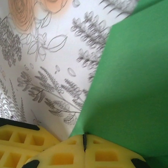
- the green paper @ (150, 90)/point (39, 6) farther from lens: point (39, 6)
- measured distance the green paper @ (150, 90) to point (80, 5): 5.2 centimeters
- camera-to-point (88, 135) distance: 8.6 centimeters
- point (76, 103)/point (24, 82) closer to camera: point (76, 103)
- range to point (68, 68): 9.0 centimeters
- point (32, 12) depth from viewpoint: 10.2 centimeters
